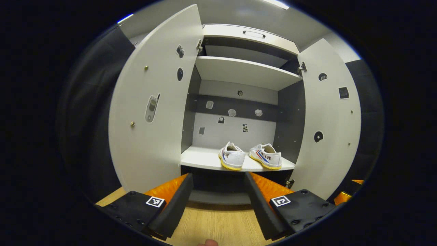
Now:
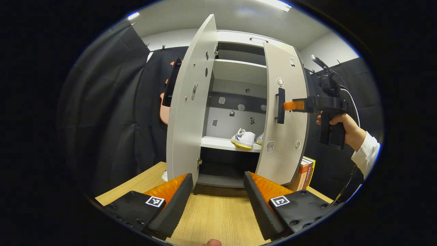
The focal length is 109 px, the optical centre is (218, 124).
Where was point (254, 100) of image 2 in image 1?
[248, 104]
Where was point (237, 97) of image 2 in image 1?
[227, 101]
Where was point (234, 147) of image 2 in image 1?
[220, 167]
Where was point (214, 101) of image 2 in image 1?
[200, 106]
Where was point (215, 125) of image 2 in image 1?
[202, 134]
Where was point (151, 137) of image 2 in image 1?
hidden
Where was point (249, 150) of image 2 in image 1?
[237, 170]
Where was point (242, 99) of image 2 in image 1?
[234, 103]
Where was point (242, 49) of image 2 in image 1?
[233, 44]
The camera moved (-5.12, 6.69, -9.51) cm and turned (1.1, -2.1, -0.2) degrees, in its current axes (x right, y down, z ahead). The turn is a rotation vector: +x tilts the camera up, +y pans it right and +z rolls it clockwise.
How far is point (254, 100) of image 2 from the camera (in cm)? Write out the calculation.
Same point in image 1: (248, 104)
Lens distortion: too large to triangulate
Depth ≈ 70.8 cm
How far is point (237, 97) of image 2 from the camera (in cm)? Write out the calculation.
Same point in image 1: (227, 101)
Lens distortion: too large to triangulate
Depth ≈ 71.1 cm
